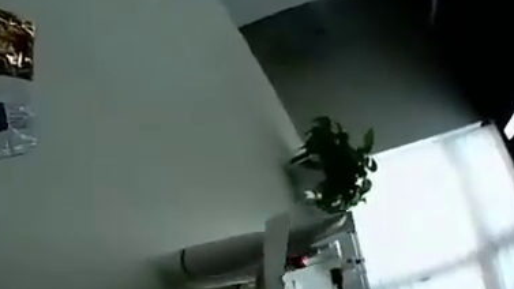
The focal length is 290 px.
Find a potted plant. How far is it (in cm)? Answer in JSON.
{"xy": [331, 171], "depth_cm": 103.7}
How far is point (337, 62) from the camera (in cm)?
294.7
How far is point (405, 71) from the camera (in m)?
2.634
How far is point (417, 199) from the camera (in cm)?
229.5
